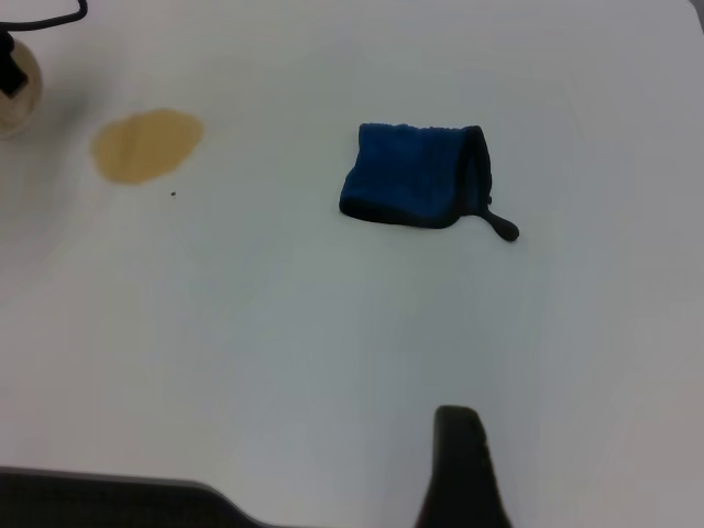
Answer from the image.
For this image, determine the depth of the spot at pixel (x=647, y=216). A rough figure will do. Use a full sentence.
The spot at pixel (x=647, y=216) is at a depth of 58 cm.
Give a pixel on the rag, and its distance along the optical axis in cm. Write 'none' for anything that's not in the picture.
(x=416, y=174), 60 cm
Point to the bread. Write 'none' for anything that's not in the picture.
none
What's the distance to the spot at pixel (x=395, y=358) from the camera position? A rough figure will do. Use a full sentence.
From where the picture was taken, the spot at pixel (x=395, y=358) is about 51 cm away.
